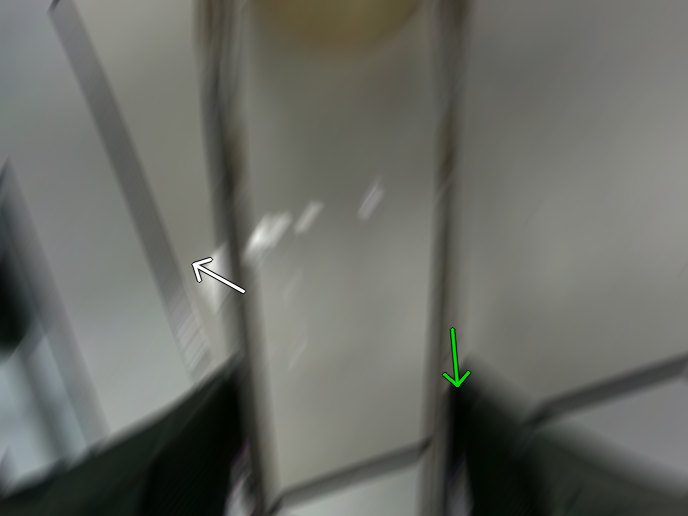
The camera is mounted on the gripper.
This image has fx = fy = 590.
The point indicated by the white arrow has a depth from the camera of 20.5 centimeters.
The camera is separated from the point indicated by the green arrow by 13.7 centimeters.
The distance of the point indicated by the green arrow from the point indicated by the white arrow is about 10.8 centimeters.
